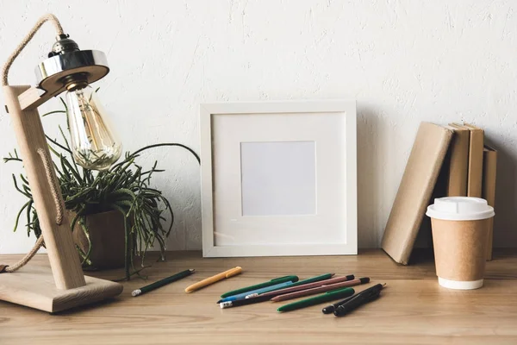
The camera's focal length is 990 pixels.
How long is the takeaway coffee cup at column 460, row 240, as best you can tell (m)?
About 0.12 m.
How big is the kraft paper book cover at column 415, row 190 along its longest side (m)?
It's about 0.20 m long.
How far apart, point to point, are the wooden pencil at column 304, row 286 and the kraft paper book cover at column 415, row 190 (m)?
Around 0.23 m.
